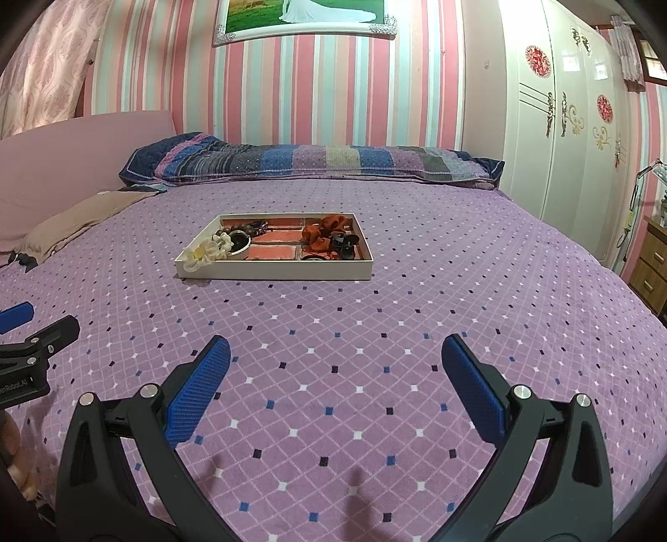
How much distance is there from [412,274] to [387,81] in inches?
66.38

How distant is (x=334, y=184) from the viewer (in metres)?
1.058

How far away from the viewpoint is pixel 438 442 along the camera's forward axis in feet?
0.549

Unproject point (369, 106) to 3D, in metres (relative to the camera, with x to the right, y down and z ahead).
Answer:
(0.265, -1.114, 1.558)

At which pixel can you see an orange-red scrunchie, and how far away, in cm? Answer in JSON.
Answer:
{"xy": [327, 232], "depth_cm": 50.7}

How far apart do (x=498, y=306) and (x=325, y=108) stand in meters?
1.734

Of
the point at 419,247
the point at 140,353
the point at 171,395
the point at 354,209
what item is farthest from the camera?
the point at 354,209

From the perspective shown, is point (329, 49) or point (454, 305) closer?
point (454, 305)

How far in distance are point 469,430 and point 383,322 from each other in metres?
0.171

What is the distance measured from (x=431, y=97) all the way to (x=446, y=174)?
80.8 cm

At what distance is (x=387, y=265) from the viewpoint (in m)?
0.453

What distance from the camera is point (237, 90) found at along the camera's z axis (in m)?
1.505

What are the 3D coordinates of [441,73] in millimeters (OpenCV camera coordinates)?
(799, -1408, 1373)

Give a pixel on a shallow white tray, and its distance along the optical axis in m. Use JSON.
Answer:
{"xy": [275, 273], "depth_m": 0.392}

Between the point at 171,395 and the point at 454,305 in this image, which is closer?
the point at 171,395

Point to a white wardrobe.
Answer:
[575, 138]

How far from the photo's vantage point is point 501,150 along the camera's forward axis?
1.109 meters

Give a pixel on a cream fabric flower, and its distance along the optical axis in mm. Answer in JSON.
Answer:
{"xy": [203, 252], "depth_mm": 377}

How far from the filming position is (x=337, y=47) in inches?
52.70

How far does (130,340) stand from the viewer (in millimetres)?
252

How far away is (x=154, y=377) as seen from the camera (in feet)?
0.689
